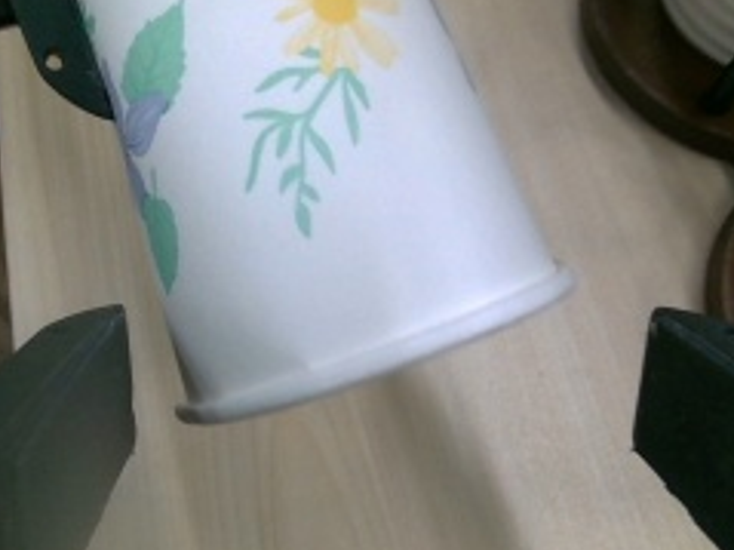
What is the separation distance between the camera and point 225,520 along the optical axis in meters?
0.160

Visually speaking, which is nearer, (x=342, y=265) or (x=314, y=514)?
(x=342, y=265)

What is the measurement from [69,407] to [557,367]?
0.446ft

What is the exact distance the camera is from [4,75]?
214 millimetres

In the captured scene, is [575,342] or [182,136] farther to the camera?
[575,342]

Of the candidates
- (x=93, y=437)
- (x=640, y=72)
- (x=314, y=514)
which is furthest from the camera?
(x=640, y=72)

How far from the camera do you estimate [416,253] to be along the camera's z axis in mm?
78

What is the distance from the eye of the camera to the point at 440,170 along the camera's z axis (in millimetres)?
83

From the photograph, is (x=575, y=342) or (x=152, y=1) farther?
(x=575, y=342)

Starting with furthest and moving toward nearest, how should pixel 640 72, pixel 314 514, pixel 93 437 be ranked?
pixel 640 72, pixel 314 514, pixel 93 437

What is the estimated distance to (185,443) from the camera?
0.550 ft

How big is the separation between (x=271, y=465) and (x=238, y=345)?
0.094 meters

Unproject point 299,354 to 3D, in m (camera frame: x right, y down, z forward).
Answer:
(-0.008, 0.009, 0.076)

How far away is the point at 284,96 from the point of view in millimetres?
80

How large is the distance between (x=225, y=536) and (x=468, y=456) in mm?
63

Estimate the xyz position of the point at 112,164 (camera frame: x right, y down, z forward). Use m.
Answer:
(-0.078, -0.034, 0.200)

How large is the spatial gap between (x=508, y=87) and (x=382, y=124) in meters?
0.136

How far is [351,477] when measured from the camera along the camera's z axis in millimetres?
164

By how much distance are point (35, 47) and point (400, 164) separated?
2.30 inches

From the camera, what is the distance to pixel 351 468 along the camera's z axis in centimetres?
16.4

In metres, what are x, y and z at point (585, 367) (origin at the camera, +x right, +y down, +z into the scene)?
(0.055, 0.024, 0.173)

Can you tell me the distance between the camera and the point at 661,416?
93 mm
